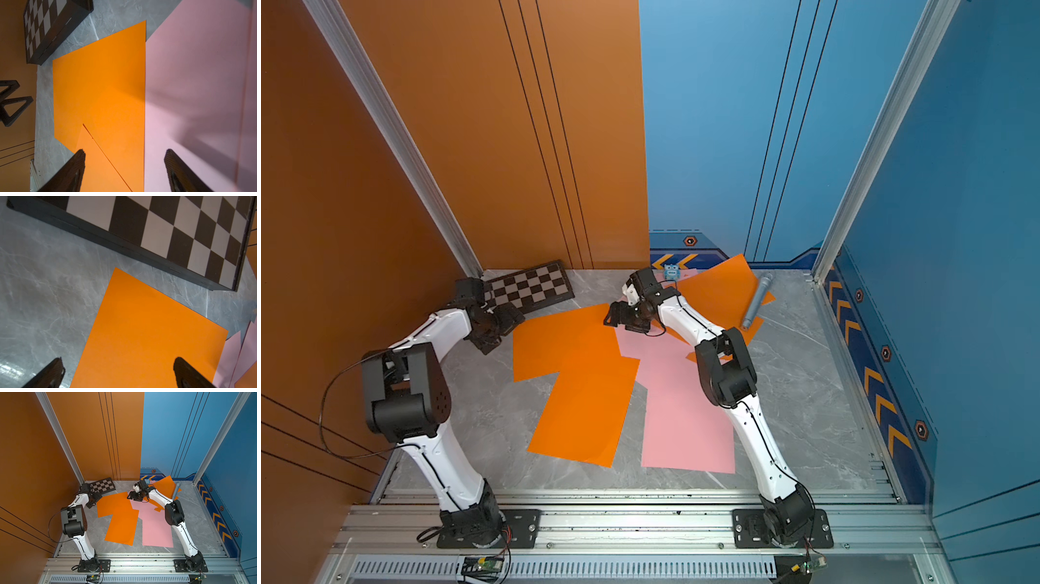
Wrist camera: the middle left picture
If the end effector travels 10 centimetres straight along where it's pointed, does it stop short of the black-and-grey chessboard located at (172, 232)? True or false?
False
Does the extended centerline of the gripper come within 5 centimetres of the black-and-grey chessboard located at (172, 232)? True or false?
False
